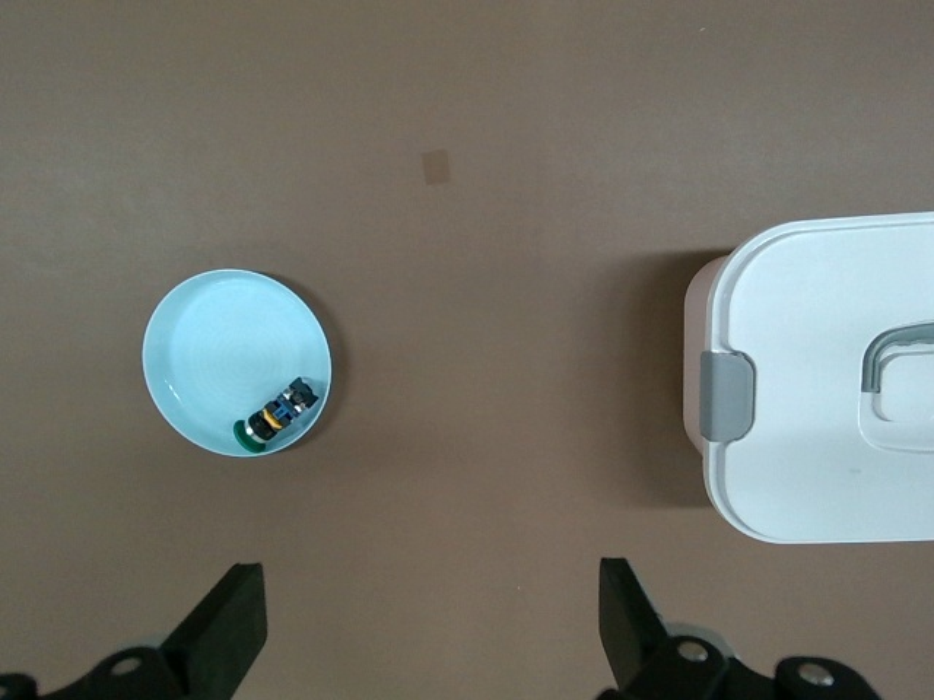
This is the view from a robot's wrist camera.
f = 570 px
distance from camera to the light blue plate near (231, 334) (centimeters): 55
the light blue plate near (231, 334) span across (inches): 7
